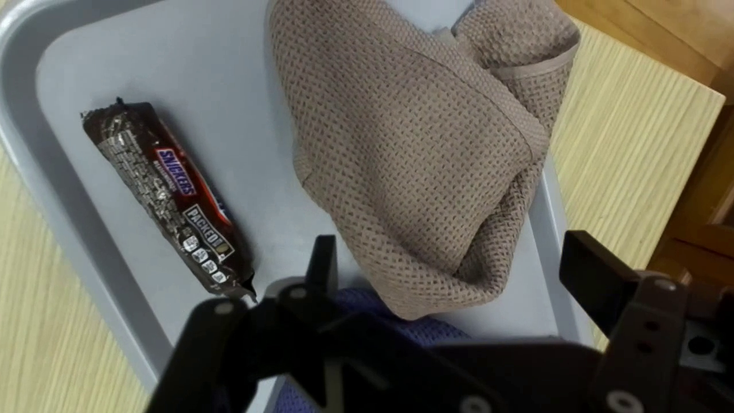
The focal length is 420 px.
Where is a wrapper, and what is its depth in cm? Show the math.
Position in the image: (172, 200)
Edge pixels: (152, 217), (203, 178)
Span in the image = sqrt((203 - 152)^2 + (217 - 178)^2) = 64 px
True span ≈ 3.5 cm
Distance = focal length * true span / span in the image = 420 * 3.5 / 64 = 23.0 cm
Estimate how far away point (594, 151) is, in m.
0.304
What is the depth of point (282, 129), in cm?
26.1
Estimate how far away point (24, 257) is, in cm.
25.4
